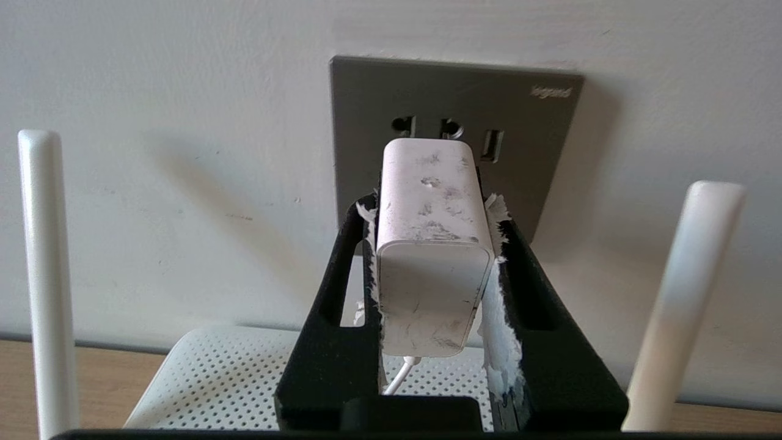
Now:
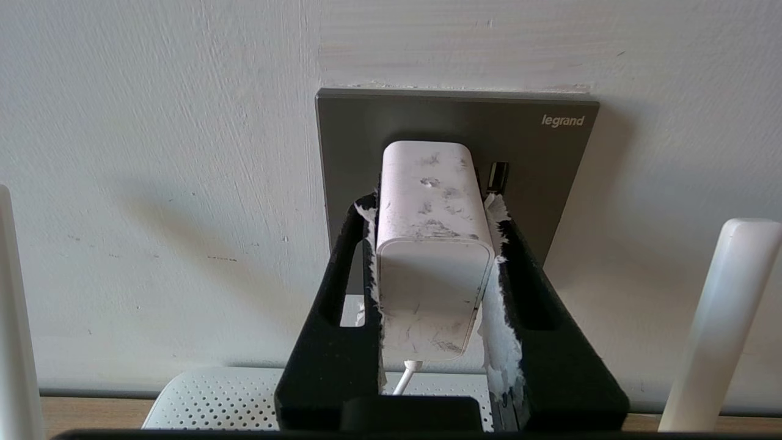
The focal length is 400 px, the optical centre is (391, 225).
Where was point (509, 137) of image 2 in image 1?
[502, 107]
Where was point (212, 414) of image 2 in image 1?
[221, 365]
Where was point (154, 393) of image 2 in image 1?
[166, 349]
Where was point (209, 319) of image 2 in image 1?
[224, 276]
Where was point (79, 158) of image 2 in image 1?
[120, 115]
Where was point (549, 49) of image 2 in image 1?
[540, 26]
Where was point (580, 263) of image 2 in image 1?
[570, 237]
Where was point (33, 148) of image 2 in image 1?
[82, 104]
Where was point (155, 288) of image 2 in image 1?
[177, 242]
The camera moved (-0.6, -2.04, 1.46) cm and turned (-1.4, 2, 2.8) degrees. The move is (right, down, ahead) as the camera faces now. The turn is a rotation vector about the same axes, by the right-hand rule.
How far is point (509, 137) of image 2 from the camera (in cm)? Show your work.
In image 1: (502, 107)
Lens distortion: small
Without the rotation = (502, 107) rotated by (1.4, -2, -2.8) degrees = (482, 92)
Parallax in y = 92 − 137 = -45 px
Pixels from centre = 92 − 225 = -133 px
Depth = (focal length × move down − pixels from centre × move ahead) ÷ parallax = (400 × (-2.04) − (-133) × 1.46) ÷ (-45) = (-816 − (-194.18)) ÷ (-45) = -621.82 ÷ (-45) = 13.8 cm
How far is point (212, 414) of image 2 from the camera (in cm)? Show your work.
In image 1: (221, 365)
Lens distortion: small
Without the rotation = (221, 365) rotated by (1.4, -2, -2.8) degrees = (213, 365)
Parallax in y = 365 − 414 = -49 px
Pixels from centre = 365 − 225 = 140 px
Depth = (focal length × move down − pixels from centre × move ahead) ÷ parallax = (400 × (-2.04) − 140 × 1.46) ÷ (-49) = (-816 − 204.4) ÷ (-49) = -1020.4 ÷ (-49) = 20.8 cm
